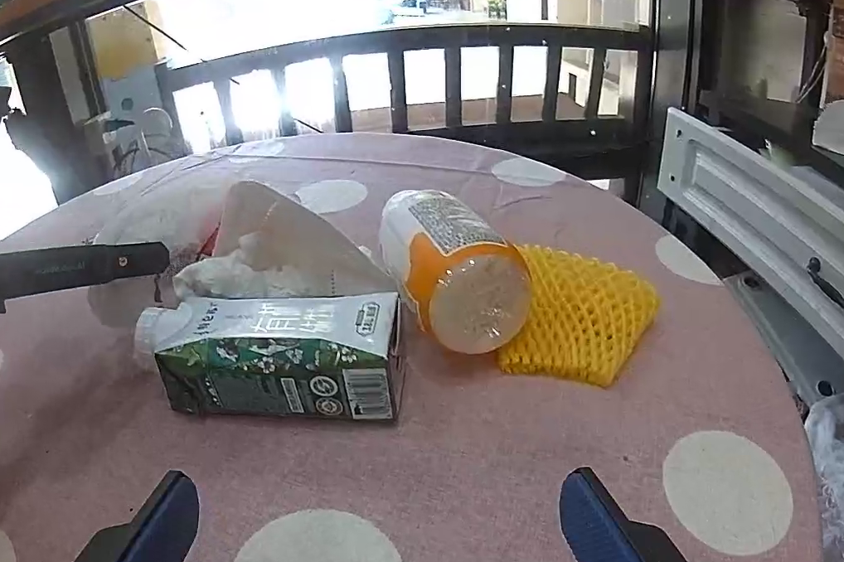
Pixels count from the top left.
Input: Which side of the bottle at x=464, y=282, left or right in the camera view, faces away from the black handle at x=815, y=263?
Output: left
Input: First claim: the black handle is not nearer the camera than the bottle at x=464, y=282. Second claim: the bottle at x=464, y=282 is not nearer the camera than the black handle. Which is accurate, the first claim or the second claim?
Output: the first claim
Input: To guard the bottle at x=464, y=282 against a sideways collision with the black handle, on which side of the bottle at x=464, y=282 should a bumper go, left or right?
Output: right
